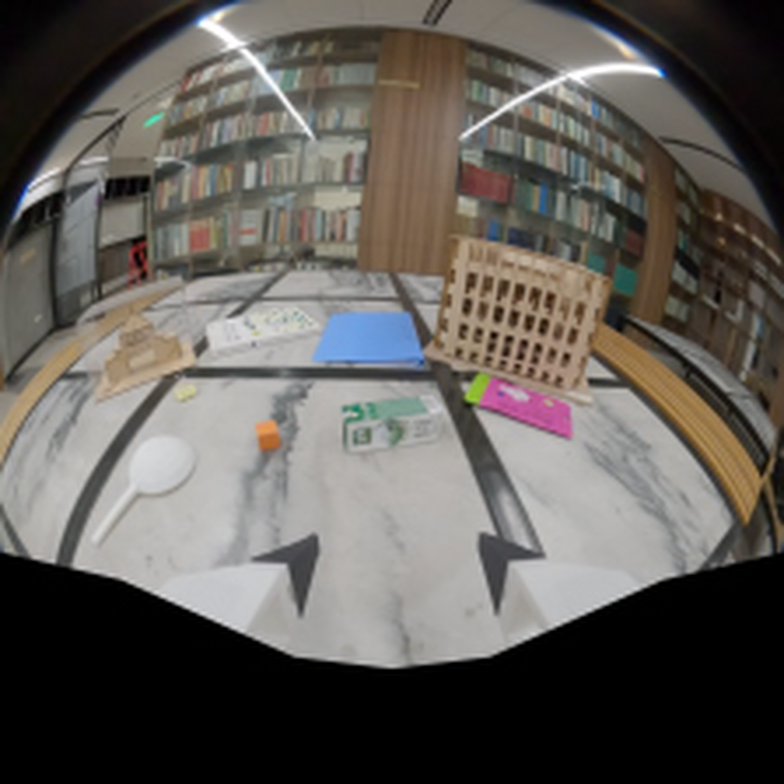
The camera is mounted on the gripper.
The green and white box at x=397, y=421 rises 5 cm from the table.
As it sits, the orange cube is 3 cm tall.
